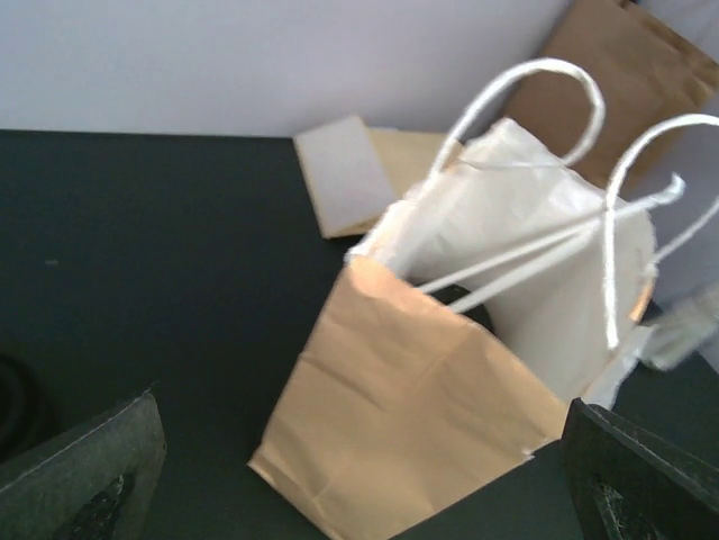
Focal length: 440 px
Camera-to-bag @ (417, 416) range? roughly 21.3 cm
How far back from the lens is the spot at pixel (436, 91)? roughly 74.6 cm
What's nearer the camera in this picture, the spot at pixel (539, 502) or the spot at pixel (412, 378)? the spot at pixel (412, 378)
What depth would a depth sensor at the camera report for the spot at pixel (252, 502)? roughly 34.9 cm
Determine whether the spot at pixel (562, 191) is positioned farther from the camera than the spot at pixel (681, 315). no
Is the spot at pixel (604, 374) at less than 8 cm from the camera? no
